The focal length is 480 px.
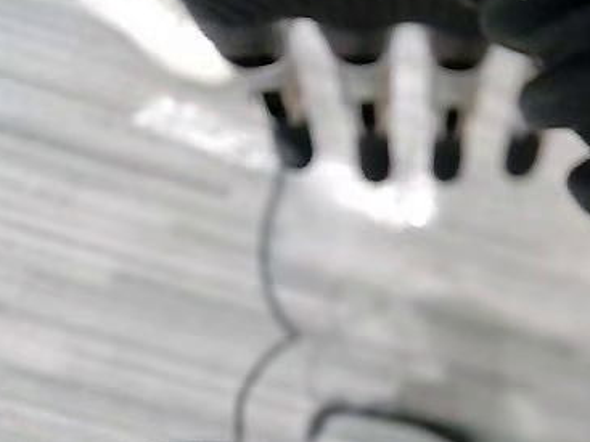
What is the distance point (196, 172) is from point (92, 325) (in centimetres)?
21.0

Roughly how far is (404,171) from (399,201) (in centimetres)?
4.3

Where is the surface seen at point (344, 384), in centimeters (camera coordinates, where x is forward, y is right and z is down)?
(53.6, 5.6, 18.6)

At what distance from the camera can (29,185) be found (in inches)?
24.97

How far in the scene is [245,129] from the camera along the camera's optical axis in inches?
26.06

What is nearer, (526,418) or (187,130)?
(526,418)

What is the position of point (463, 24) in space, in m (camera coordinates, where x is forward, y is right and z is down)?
(0.104, 0.036, -0.042)

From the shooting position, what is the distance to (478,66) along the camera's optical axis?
0.12 metres

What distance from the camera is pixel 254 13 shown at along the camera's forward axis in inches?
4.05

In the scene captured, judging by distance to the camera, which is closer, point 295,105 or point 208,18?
point 208,18

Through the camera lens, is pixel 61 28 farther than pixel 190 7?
Yes

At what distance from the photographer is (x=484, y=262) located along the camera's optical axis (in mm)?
574

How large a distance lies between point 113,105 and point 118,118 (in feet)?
0.07

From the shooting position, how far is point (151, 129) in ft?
2.17

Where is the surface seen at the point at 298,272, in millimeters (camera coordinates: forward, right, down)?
(587, 5, 61)

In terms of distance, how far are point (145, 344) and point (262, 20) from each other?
514 millimetres

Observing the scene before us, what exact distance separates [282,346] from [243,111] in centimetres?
30.6

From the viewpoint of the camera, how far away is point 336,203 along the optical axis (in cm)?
61.7

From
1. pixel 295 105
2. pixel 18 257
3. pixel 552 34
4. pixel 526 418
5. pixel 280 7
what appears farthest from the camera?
pixel 18 257

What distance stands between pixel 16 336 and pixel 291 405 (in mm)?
298

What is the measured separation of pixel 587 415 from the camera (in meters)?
0.49

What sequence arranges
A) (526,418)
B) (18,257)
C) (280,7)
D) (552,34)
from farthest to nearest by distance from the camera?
(18,257), (526,418), (280,7), (552,34)

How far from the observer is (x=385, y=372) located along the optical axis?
53.8 centimetres
